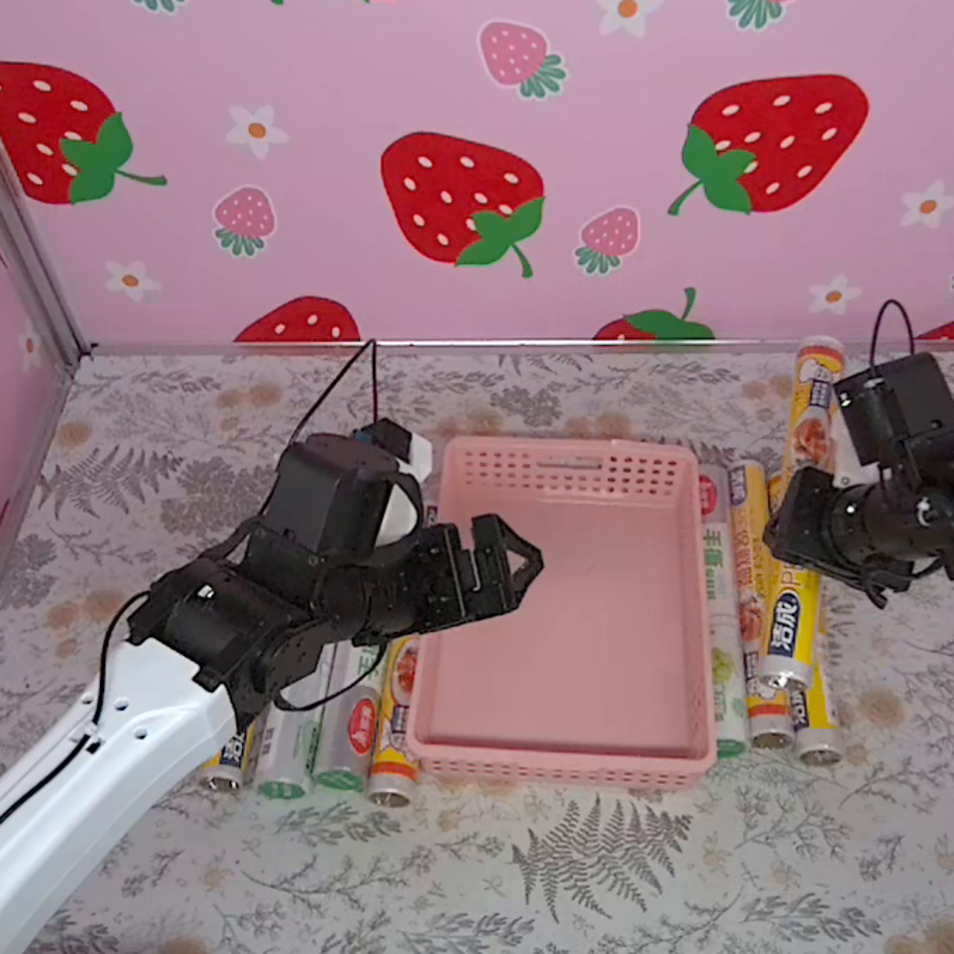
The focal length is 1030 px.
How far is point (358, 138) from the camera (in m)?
1.06
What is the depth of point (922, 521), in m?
0.59
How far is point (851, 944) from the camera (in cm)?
81.8
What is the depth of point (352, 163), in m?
1.08
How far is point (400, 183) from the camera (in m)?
1.10
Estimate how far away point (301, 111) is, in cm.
104.3
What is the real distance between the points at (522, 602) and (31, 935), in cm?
33.5
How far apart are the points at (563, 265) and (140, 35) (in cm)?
50.0
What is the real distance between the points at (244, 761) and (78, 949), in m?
0.18
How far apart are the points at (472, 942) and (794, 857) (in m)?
0.28
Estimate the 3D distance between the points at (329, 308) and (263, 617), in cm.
74.8
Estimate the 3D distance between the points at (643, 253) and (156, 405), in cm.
58.7
